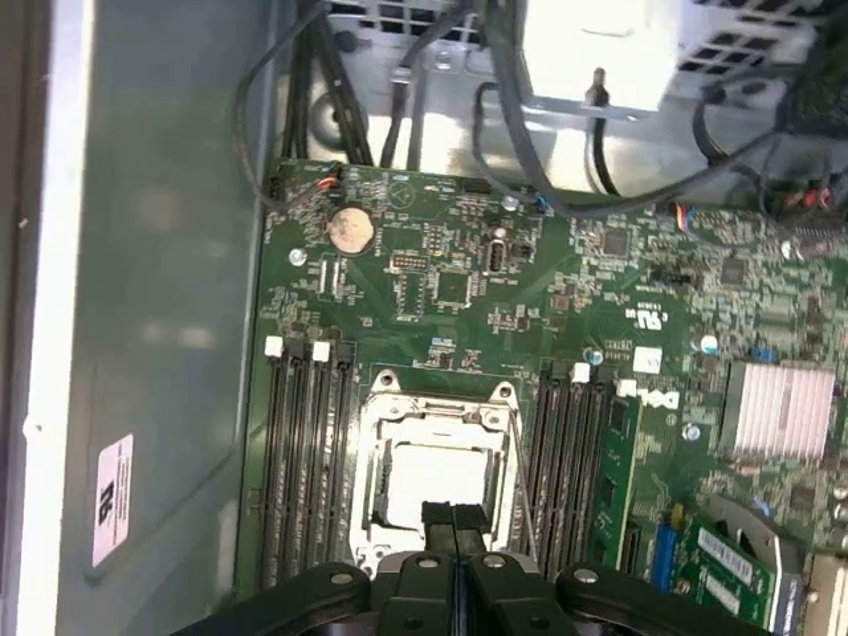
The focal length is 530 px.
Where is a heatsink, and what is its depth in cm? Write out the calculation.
Position in the image: (778, 404)
Edges: (724, 408), (829, 418)
Size in pixels = √((829 - 724)² + (418 - 408)²) = 105 px
Physical size ≈ 5.0 cm
Distance = focal length × physical size / size in pixels = 530 × 5.0 / 105 = 25.2 cm
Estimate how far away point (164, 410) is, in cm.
16.3
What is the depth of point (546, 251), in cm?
24.7
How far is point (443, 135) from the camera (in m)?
0.256
